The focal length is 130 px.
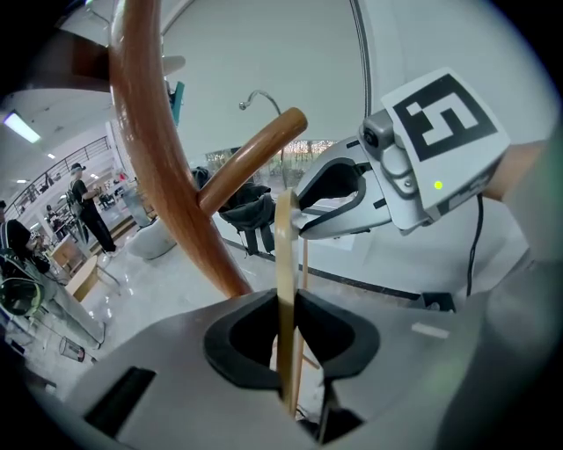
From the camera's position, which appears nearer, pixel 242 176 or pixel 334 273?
pixel 242 176

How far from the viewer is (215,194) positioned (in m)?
0.080

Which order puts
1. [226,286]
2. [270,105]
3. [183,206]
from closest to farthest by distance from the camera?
[183,206]
[226,286]
[270,105]

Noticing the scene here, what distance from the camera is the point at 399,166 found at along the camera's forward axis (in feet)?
0.252

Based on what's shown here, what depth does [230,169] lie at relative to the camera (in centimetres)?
7.8

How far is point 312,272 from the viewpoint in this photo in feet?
3.396

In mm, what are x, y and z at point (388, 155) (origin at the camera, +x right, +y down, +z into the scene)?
(84, -55, 82)

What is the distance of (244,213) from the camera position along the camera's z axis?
791 mm

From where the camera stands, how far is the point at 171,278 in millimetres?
1137

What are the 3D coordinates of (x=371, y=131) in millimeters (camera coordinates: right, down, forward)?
(70, -73, 80)

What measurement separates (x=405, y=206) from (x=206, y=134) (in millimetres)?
1357

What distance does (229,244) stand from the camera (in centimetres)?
141.7

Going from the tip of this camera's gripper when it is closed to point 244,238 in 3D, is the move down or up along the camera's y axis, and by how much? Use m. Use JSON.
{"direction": "down", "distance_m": 0.058}

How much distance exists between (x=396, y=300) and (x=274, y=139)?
4.047ft

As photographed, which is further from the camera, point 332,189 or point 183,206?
point 332,189

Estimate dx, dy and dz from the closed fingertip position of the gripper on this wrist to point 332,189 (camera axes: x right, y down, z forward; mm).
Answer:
(56, -98, 55)

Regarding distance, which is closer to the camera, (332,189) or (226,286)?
(226,286)

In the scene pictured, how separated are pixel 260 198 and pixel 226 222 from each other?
0.544 meters

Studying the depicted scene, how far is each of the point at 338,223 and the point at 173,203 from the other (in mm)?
133

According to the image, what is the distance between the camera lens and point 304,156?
82.3cm

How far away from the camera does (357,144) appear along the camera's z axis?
4.52 inches

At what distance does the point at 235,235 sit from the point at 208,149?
83.0 centimetres

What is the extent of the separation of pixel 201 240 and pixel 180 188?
0.037 meters

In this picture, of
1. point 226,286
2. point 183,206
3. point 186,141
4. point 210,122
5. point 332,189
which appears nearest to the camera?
point 183,206

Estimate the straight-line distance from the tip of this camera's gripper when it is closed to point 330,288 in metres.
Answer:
1.006

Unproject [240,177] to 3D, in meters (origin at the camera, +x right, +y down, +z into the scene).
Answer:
(-0.028, -0.030, 0.082)

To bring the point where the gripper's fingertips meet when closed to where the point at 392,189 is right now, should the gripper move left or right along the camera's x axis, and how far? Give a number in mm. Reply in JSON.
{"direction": "right", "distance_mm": 81}
